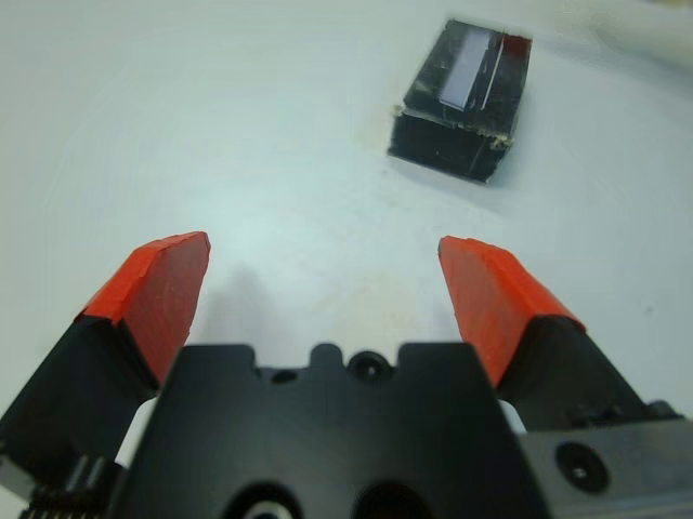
1. How far does the camera sit from the point located at <466, 97>? Use a full sentence.
The depth at the point located at <466, 97> is 159 millimetres.
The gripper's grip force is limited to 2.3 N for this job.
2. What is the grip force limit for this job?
2.3 N
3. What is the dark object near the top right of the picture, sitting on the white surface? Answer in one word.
Box
4. Compare pixel <546, 336> with pixel <100, 239>: which one is closer to the camera? Use a full sentence.
Looking at pixel <546, 336> and pixel <100, 239>, what sits nearer the lens is pixel <546, 336>.
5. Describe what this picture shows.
A black gripper with two orange-tipped fingers is open above a white surface, with a small, worn black box lying beyond it.
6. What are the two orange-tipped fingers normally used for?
They are used to grip and hold objects.
7. What's the 3D distance pixel <211, 60> to the point located at <466, 97>? Use a full sentence.
The vector from pixel <211, 60> to the point located at <466, 97> has a length of 154 millimetres.
